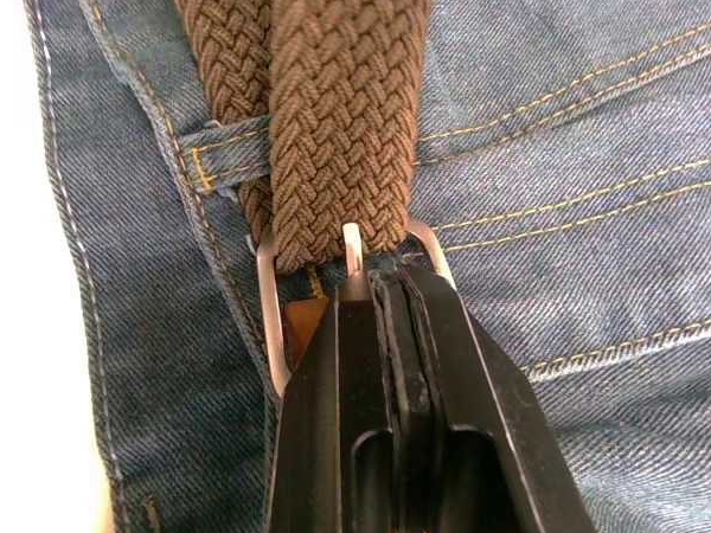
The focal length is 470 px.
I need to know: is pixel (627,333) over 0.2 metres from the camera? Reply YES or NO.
NO
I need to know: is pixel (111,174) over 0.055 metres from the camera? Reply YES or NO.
YES
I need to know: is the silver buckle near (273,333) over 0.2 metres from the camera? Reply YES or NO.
NO
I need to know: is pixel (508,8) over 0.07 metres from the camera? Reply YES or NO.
YES
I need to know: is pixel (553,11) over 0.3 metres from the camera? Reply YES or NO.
NO
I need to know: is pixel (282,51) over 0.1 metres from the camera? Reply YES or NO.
NO
